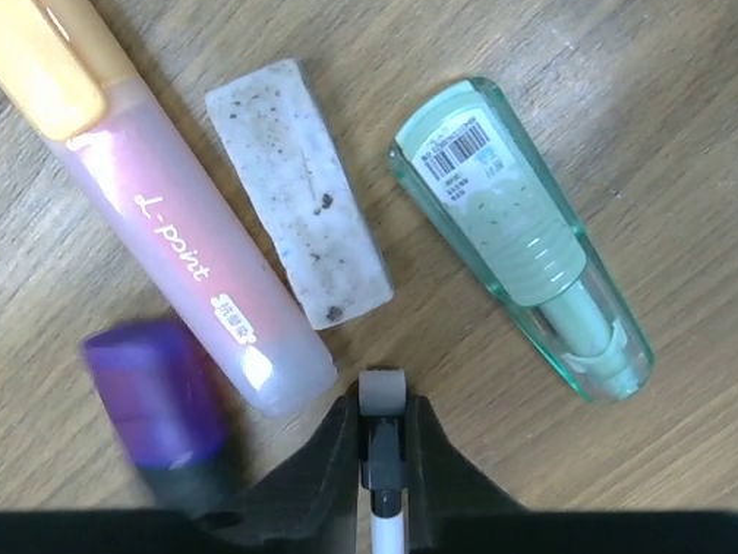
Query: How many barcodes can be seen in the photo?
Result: There is one barcode.
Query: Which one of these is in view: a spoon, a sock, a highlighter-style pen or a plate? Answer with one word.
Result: Pen
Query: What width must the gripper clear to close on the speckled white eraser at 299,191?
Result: 0.8 inches.
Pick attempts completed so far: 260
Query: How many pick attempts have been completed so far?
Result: 260 pick attempts
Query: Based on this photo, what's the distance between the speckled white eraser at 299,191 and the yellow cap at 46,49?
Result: 2.0 inches.
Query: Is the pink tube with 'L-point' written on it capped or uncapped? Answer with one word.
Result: Capped
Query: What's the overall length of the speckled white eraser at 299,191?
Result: 2.1 inches.
